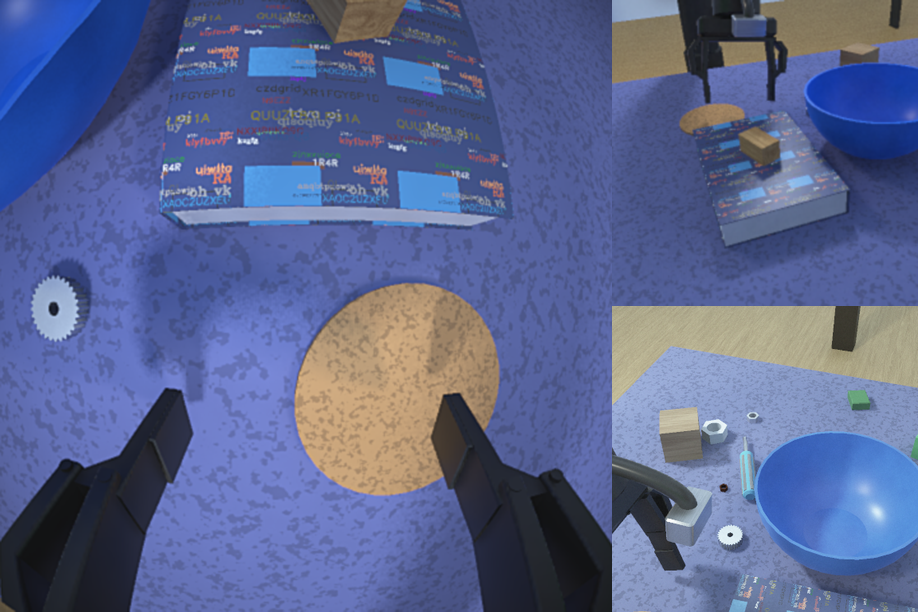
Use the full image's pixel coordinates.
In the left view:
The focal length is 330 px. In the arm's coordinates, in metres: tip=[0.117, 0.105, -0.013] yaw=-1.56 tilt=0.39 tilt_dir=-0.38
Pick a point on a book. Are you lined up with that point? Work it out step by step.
Book: pixel (331, 121)
Where the gripper would land: (305, 403)
Error right in the image ≈ 0.003 m
Error up in the image ≈ 0.107 m
Image right, in the arm's axes = (cos(yaw), sin(yaw)) = (cos(-1.56), sin(-1.56)) = (0.011, -1.000)
Image up, in the arm's axes = (-sin(yaw), cos(yaw)) = (1.000, 0.011)
Move = error right · image right + error up · image up = 0.003 · (0.011, -1.000) + 0.107 · (1.000, 0.011) = (0.107, -0.002) m
New position = tip + move = (0.117, 0.105) + (0.107, -0.002) = (0.224, 0.103) m
Distance to move = √(0.107² + (-0.002)²) = 0.107 m
Lined up (within 0.02 m)? 0.107 ≥ 0.02, so no
